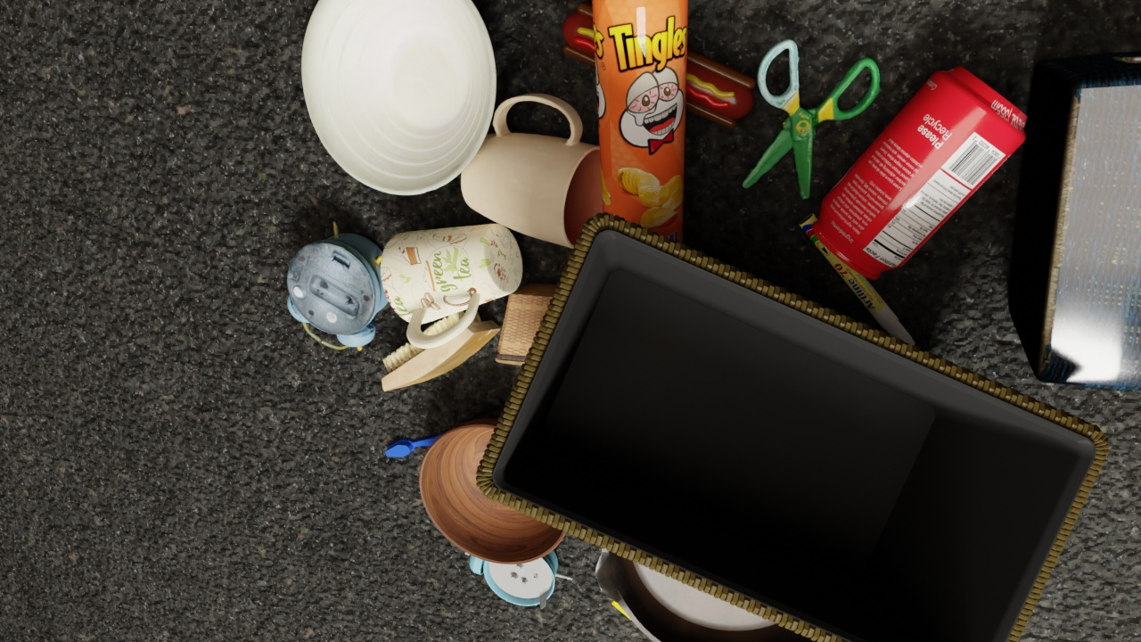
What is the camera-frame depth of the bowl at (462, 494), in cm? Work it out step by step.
Edges: (441, 434), (524, 562)
Actual span across the view ~ 14.4 cm
Span in pixels = sqrt((524 - 441)**2 + (562 - 434)**2) = 153 px
Focal length ~ 820 px
Distance = focal length * actual span / span in pixels = 820 * 14.4 / 153 = 77.2 cm
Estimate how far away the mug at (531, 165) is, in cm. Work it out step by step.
Edges: (482, 145), (603, 209)
Actual span across the view ~ 10.8 cm
Span in pixels = sqrt((603 - 482)**2 + (209 - 145)**2) = 137 px
Distance = focal length * actual span / span in pixels = 820 * 10.8 / 137 = 64.6 cm
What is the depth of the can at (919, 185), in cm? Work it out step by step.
Edges: (995, 90), (844, 262)
Actual span across the view ~ 16.1 cm
Span in pixels = sqrt((995 - 844)**2 + (262 - 90)**2) = 229 px
Distance = focal length * actual span / span in pixels = 820 * 16.1 / 229 = 57.7 cm
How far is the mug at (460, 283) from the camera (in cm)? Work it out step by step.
Edges: (380, 279), (522, 279)
Actual span across the view ~ 11.8 cm
Span in pixels = 522 - 380 = 142 px
Distance = focal length * actual span / span in pixels = 820 * 11.8 / 142 = 68.1 cm
